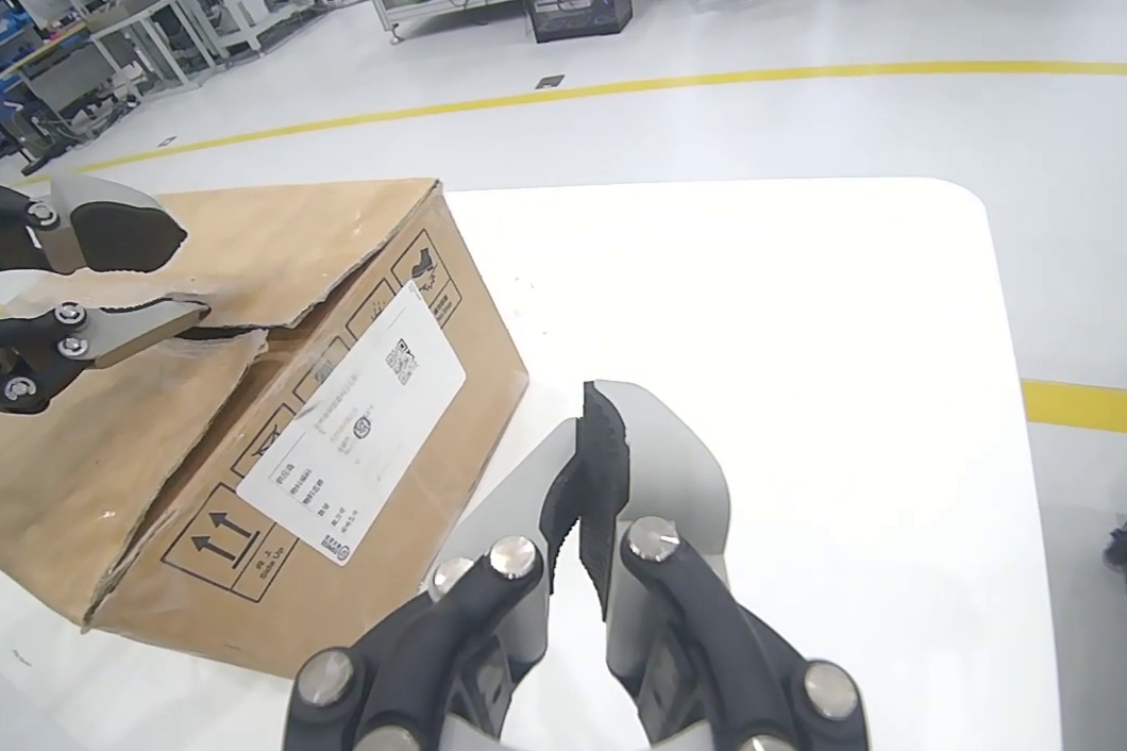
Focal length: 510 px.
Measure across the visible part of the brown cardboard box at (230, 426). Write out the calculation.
Actual span: about 23.3 cm
Endpoints: (82, 624), (415, 180)
Span in pixels = sqrt((415 - 82)^2 + (624 - 180)^2) = 555 px
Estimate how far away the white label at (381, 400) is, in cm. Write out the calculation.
Actual span: about 12.6 cm
Endpoints: (287, 530), (438, 324)
Span in pixels = sqrt((438 - 287)^2 + (530 - 324)^2) = 255 px
Distance = focal length * actual span / span in pixels = 510 * 12.6 / 255 = 25.2 cm
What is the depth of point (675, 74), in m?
1.940
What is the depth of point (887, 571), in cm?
25.7
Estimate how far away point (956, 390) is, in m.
0.302
